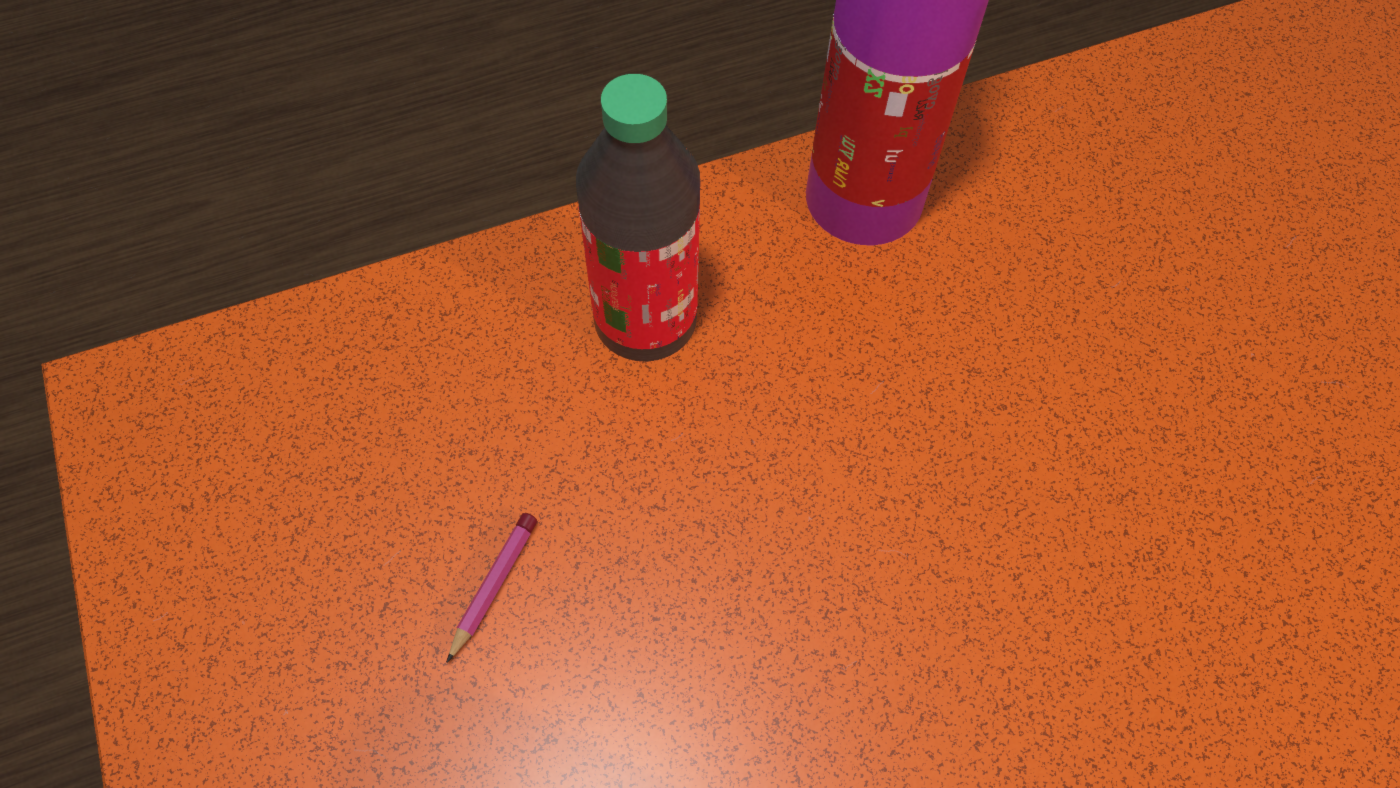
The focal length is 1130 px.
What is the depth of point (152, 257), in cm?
157.1
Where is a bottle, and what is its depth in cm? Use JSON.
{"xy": [640, 224], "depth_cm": 55.2}
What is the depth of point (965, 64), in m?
0.594
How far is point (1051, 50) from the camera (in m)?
1.774
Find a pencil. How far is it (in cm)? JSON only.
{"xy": [492, 582], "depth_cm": 59.9}
